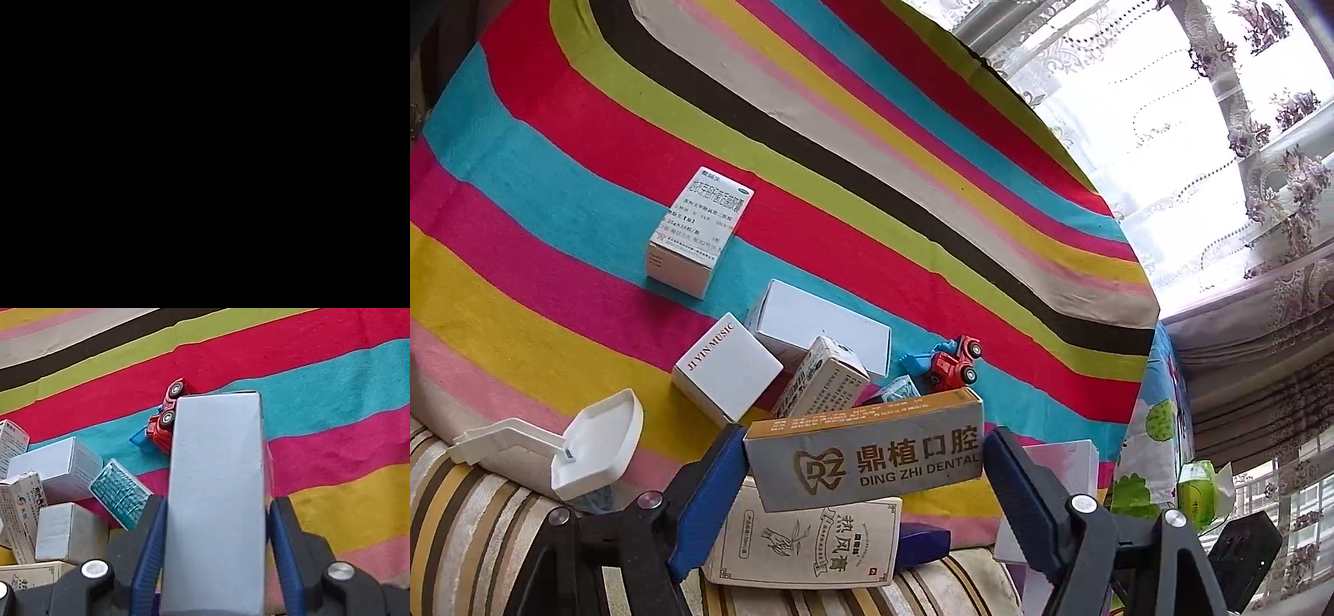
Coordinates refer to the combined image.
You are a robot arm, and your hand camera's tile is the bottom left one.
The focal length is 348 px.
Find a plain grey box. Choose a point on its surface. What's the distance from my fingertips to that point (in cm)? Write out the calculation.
Where the fingertips would meet: pixel (223, 508), depth ~ 12.9 cm
Plain grey box: pixel (214, 458), depth ~ 12.1 cm
Forward = object depth - fingertip depth = 12.1 - 12.9 = -0.8 cm
Right of the fingertips ~ -0.3 cm
Down from the fingertips ~ -2.0 cm
Distance = sqrt(forward**2 + right**2 + down**2) = sqrt((-0.8)**2 + (-0.3)**2 + (-2.0)**2) = 2.2 cm
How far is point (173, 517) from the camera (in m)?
0.111
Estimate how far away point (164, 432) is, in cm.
23.9
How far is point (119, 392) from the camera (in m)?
0.331
